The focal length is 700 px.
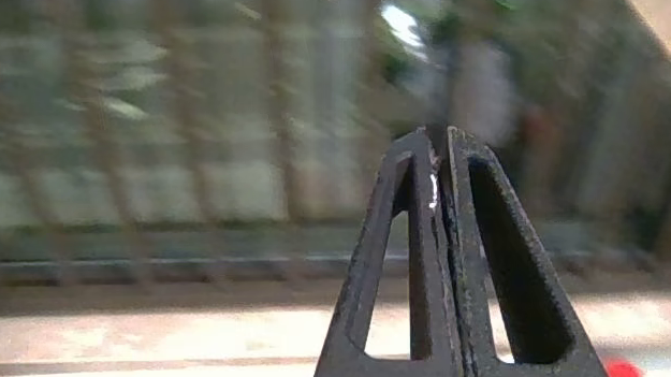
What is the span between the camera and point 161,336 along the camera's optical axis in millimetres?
1228

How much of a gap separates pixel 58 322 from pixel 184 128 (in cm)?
48.8

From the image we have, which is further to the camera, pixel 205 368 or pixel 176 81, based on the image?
pixel 205 368

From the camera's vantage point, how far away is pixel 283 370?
1287 millimetres

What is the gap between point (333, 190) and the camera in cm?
109.7

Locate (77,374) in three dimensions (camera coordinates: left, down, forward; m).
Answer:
(0.464, 0.335, 1.294)

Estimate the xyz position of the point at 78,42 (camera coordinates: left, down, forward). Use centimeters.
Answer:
(32.5, -18.6, 90.5)

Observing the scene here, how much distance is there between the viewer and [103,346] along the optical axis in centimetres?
122.5

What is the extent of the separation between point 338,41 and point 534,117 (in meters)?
0.304

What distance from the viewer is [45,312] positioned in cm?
125.9

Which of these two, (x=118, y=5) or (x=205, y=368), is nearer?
(x=118, y=5)

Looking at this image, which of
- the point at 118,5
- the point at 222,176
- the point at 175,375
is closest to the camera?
the point at 118,5

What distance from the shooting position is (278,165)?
1056mm

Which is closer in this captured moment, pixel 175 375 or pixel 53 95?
pixel 53 95

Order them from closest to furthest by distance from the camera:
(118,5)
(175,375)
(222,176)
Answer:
(118,5) → (222,176) → (175,375)

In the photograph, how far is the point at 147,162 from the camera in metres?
1.058

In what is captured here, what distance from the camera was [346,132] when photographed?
1.009 m

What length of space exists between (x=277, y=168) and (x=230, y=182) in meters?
0.079

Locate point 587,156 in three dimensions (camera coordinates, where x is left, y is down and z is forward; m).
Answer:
(-0.379, -0.049, 1.038)

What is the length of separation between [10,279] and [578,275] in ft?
3.291

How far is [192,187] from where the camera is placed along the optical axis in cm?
109.5

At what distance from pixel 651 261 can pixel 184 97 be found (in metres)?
0.847

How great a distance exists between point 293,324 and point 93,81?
1.753 feet
